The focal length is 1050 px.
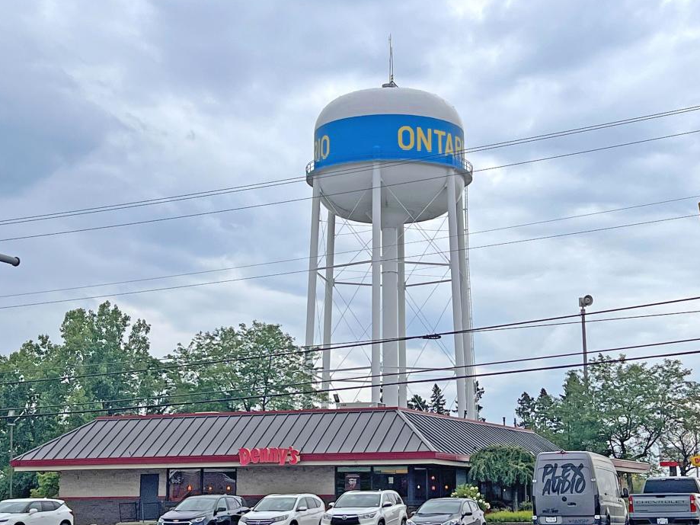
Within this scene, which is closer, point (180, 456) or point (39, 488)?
point (180, 456)

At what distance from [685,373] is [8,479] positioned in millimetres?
51113

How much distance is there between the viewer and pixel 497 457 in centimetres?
4846

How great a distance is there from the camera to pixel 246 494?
160 feet

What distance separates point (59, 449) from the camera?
5202 centimetres

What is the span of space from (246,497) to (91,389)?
33.6 metres

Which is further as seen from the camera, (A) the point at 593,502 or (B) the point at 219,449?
(B) the point at 219,449

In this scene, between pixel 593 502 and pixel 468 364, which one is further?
pixel 468 364

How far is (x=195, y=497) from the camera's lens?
35216mm

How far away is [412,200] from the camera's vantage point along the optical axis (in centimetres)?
5471

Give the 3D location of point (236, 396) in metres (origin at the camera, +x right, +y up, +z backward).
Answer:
(-8.51, -10.07, -78.69)

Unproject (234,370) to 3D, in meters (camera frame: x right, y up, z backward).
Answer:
(-8.63, -8.12, -78.72)

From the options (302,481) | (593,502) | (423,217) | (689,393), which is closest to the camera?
(593,502)

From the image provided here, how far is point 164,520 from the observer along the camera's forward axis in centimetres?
3295

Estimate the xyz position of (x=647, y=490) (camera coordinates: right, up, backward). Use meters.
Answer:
(8.63, -6.61, -30.05)

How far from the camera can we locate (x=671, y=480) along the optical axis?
2988 centimetres

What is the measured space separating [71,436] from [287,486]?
1254 cm

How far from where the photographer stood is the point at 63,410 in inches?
3047

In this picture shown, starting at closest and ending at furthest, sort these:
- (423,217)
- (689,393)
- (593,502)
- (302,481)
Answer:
1. (593,502)
2. (302,481)
3. (423,217)
4. (689,393)

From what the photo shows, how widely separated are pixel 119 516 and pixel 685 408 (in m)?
44.6

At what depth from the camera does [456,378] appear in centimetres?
5220

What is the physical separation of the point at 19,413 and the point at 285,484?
126ft

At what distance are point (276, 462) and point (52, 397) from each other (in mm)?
36145
